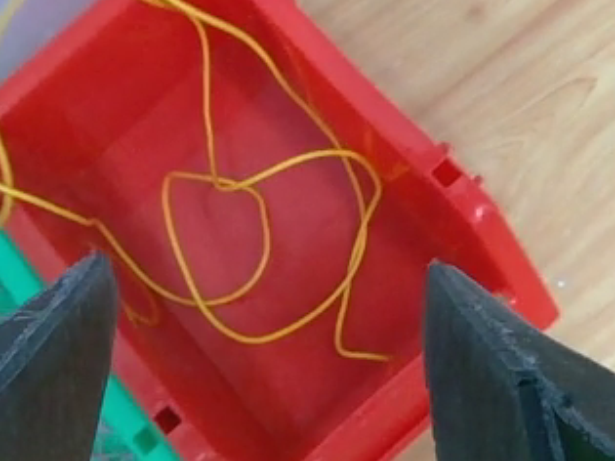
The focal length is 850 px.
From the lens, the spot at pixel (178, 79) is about 13.6 inches away.
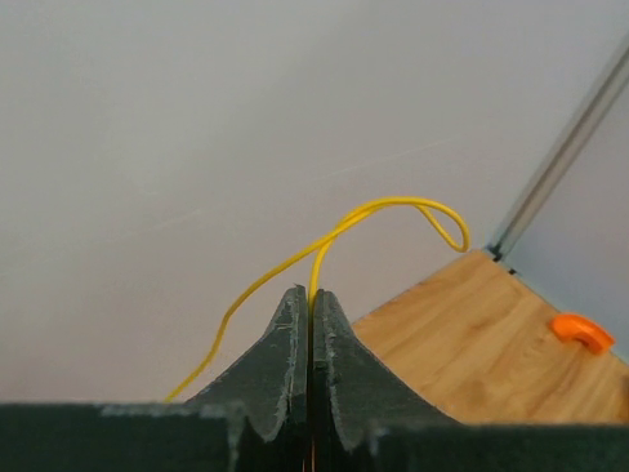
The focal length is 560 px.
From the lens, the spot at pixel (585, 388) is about 26.1 inches away.
